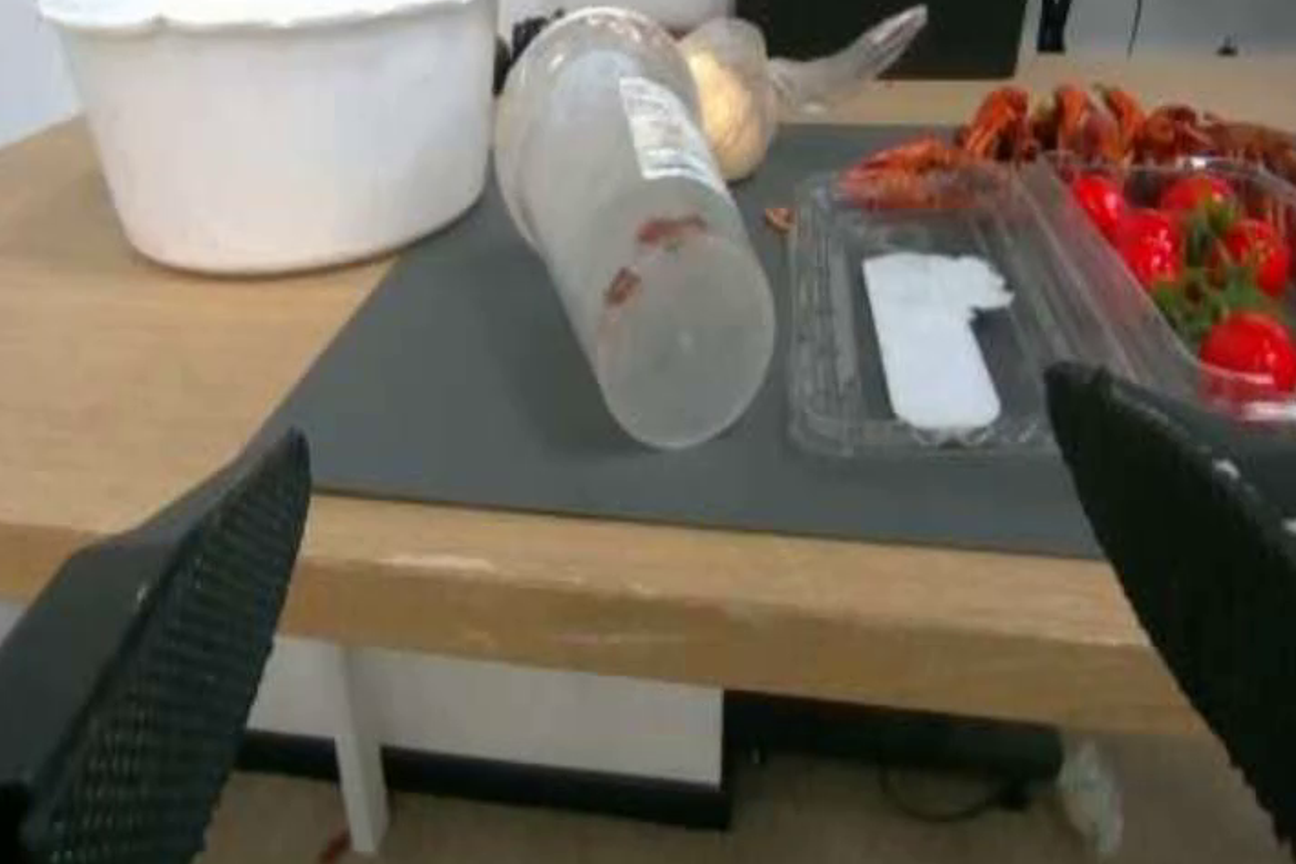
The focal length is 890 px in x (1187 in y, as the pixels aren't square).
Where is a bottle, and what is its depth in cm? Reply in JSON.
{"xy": [633, 212], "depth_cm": 27.1}
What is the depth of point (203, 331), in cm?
37.3
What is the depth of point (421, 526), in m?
0.258
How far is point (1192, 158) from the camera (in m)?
0.443
